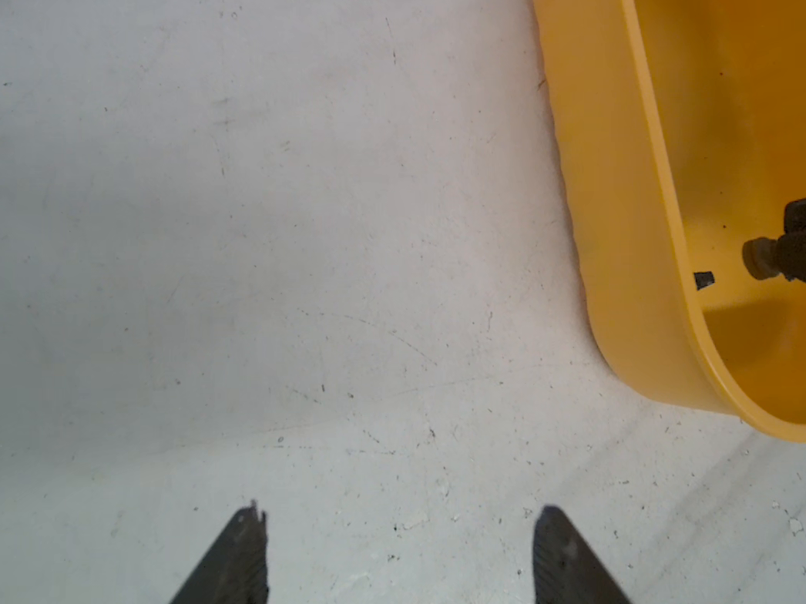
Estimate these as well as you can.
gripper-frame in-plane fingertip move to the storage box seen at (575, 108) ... Right: 8.2 cm and up: 3.3 cm
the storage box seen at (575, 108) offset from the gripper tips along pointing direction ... 15.8 cm
